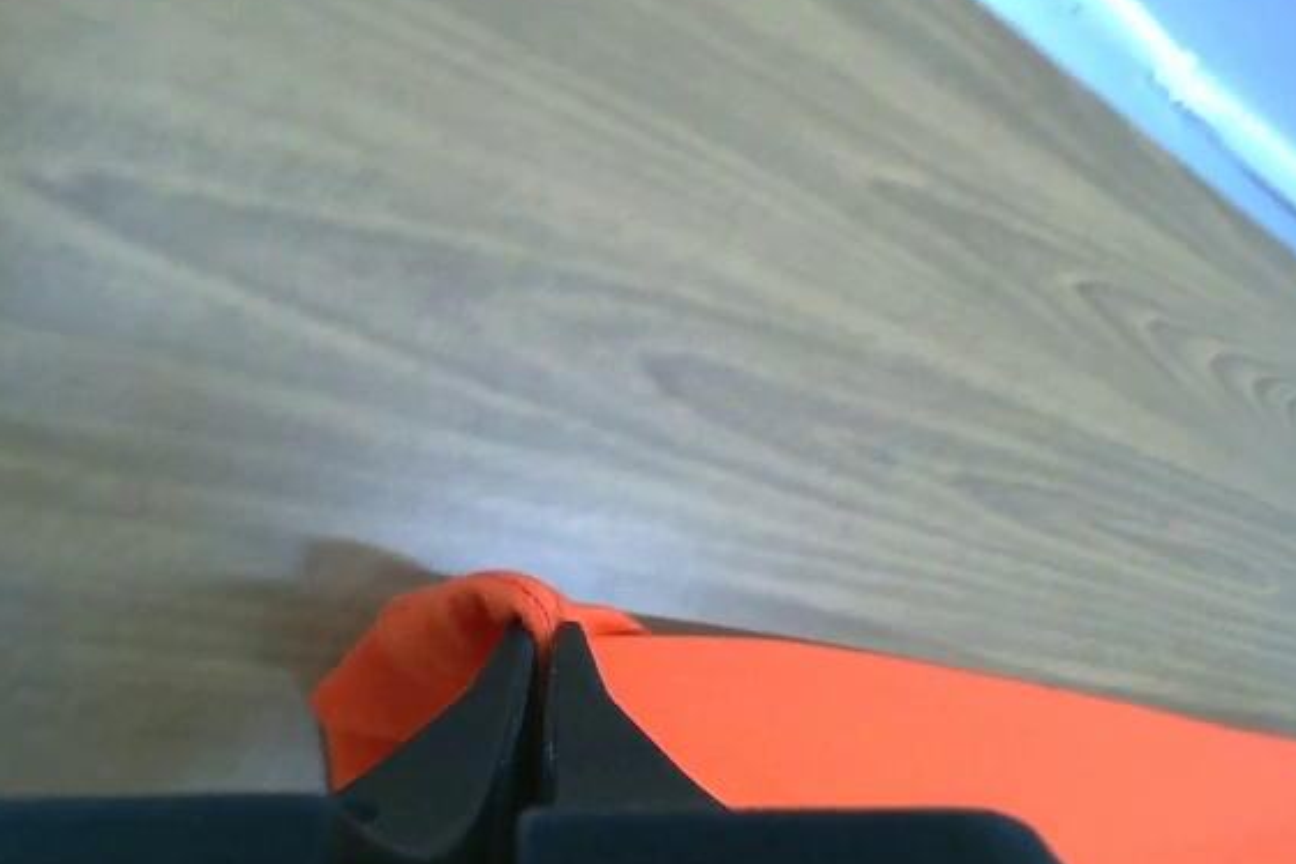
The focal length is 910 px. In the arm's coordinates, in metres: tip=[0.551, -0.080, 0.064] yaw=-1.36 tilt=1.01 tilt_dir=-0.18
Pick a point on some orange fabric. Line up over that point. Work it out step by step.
Orange fabric: pixel (1181, 821)
Going straight down, the gripper lands at: (444, 614)
Error right in the image ≈ 0.269 m
Error up in the image ≈ -0.085 m
Image right, in the arm's axes = (cos(yaw), sin(yaw)) = (cos(-1.36), sin(-1.36)) = (0.209, -0.978)
Image up, in the arm's axes = (-sin(yaw), cos(yaw)) = (0.978, 0.209)
Move = error right × image right + error up × image up = 0.269 × (0.209, -0.978) + (-0.085) × (0.978, 0.209) = (-0.027, -0.281) m
Target = tip + move = (0.551, -0.080) + (-0.027, -0.281) = (0.524, -0.361) m
Distance to move = √((-0.027)² + (-0.281)²) = 0.282 m
Already lined up (within 0.02 m)? 0.282 ≥ 0.02, so no
